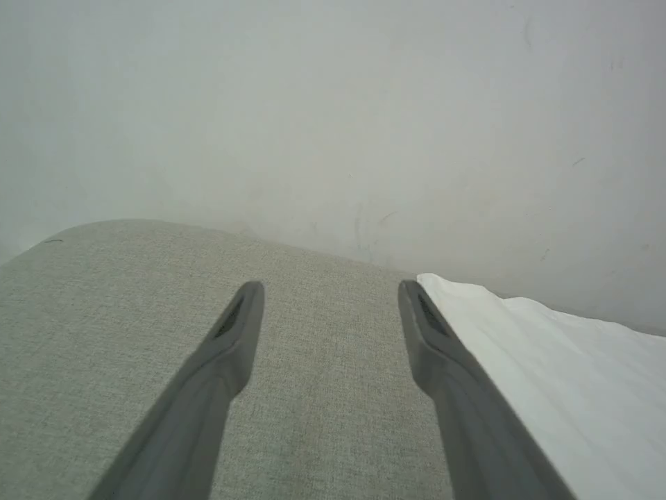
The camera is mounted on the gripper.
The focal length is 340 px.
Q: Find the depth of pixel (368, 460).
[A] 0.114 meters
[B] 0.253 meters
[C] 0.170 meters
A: [C] 0.170 meters
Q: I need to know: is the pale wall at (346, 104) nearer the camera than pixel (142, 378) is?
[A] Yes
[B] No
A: [B] No
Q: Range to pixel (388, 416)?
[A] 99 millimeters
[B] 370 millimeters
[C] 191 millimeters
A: [C] 191 millimeters
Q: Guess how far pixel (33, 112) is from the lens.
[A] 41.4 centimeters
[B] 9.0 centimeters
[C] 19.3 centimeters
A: [A] 41.4 centimeters
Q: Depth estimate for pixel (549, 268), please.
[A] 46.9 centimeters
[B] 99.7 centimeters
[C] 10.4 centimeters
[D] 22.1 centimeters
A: [A] 46.9 centimeters
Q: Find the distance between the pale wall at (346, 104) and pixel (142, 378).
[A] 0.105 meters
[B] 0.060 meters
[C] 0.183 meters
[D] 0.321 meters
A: [D] 0.321 meters
